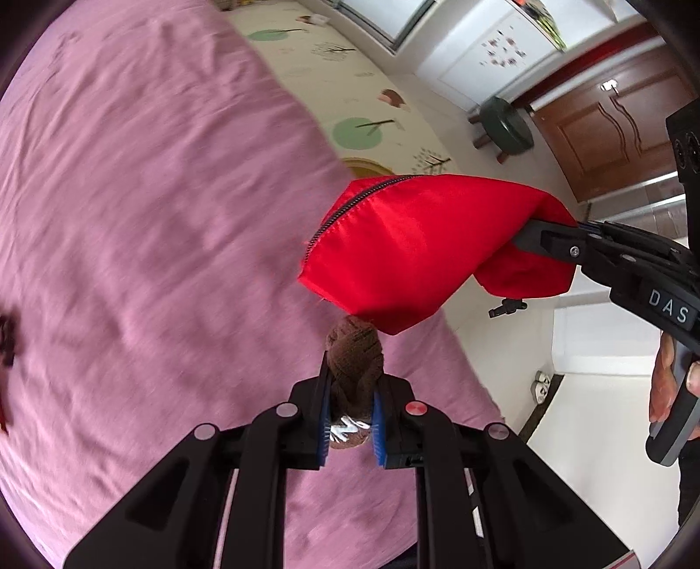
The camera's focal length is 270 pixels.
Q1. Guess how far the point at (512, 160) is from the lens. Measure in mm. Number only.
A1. 1306

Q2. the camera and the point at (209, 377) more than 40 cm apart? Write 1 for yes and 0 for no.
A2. 0

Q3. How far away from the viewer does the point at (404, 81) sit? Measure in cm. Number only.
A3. 104.8

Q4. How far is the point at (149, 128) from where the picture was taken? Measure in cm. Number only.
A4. 17.9

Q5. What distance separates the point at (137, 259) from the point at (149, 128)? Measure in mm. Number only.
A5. 144

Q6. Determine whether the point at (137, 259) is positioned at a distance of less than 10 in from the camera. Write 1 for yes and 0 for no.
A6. 1

